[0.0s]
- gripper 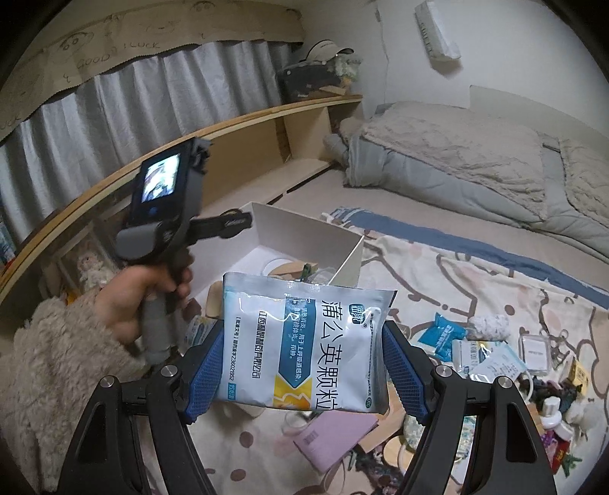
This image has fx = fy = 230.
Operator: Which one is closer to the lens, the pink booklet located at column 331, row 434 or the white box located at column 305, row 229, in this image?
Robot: The pink booklet
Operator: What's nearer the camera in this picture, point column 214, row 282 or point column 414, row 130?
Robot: Point column 214, row 282
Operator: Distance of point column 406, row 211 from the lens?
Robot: ~63.9 cm
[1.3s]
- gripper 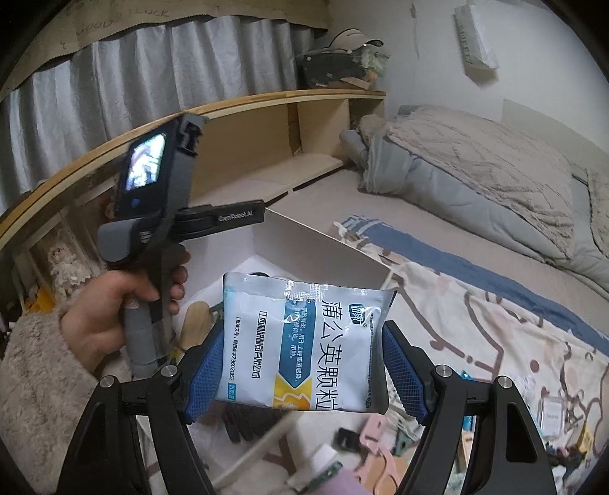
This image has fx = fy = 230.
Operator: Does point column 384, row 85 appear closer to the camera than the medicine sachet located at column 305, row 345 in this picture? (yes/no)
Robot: No
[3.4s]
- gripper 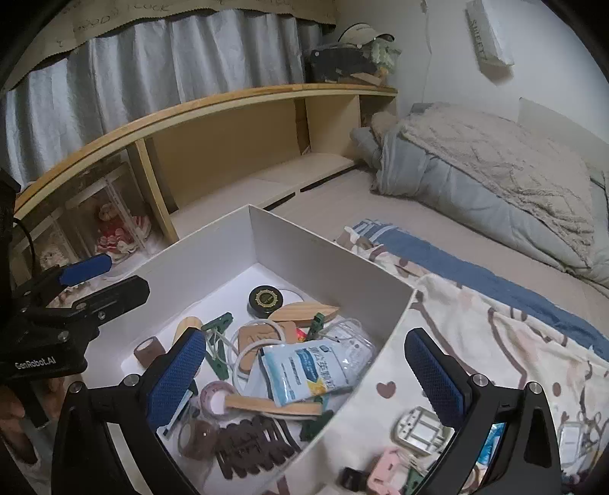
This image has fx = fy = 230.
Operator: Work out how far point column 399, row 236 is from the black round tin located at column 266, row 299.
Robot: ~29.7 cm
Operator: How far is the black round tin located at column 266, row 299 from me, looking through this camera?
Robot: ~32.3 cm
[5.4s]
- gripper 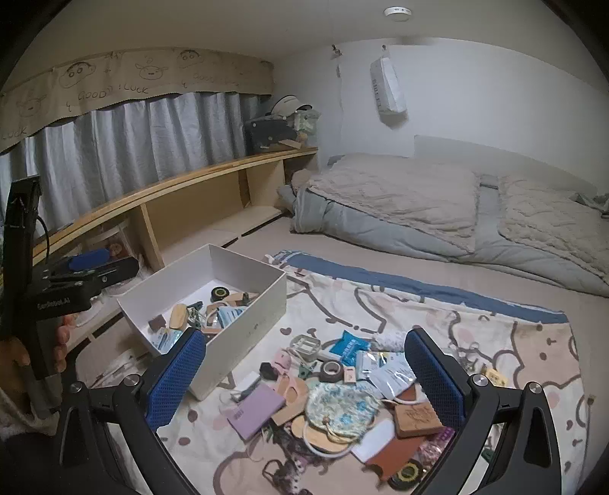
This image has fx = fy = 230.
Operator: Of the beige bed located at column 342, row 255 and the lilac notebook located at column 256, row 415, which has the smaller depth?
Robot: The lilac notebook
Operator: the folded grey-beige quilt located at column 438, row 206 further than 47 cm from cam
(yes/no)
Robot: Yes
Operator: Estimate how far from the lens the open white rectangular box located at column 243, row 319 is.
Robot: ~40.0 cm
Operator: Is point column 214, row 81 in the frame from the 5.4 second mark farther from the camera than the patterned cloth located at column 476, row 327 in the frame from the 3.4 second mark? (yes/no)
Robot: Yes
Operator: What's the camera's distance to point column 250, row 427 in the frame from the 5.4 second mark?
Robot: ~28.7 cm
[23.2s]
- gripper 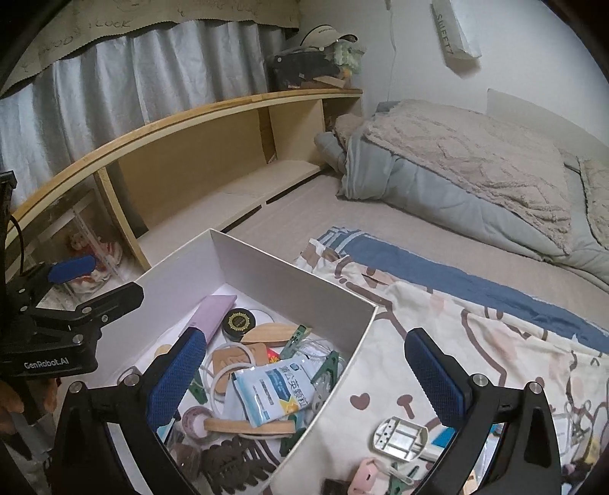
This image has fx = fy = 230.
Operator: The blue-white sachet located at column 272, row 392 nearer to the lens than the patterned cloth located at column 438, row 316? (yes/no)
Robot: Yes
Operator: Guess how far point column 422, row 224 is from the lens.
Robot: ~54.8 cm
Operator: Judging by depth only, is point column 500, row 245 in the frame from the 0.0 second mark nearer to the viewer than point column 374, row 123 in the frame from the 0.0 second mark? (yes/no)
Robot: Yes
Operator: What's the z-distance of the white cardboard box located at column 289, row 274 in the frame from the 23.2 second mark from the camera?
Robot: ~27.9 cm
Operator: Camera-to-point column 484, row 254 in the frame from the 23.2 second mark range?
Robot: ~44.2 cm
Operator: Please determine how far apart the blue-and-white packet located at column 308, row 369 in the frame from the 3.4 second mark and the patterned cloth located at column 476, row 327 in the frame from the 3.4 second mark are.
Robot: ~25.7 cm
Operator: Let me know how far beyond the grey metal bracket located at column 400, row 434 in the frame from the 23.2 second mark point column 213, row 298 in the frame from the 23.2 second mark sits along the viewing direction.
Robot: ~15.9 cm
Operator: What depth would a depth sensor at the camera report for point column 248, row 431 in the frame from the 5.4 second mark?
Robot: ~28.1 cm
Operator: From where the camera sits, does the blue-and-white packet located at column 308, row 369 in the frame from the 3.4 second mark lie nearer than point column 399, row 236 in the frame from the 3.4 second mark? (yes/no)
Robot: Yes
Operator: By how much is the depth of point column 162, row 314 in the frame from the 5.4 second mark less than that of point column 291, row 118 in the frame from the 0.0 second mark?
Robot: 42.2 cm
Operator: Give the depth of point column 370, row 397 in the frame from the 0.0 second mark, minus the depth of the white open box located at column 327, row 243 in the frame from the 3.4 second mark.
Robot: -17.6 cm
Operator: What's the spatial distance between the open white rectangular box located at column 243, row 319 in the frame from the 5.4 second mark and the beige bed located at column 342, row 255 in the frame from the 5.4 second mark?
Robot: ~48.3 cm
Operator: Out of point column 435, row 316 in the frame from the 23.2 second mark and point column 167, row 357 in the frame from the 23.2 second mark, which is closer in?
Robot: Point column 167, row 357 in the frame from the 23.2 second mark
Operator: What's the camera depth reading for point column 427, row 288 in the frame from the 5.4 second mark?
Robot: ~55.8 cm
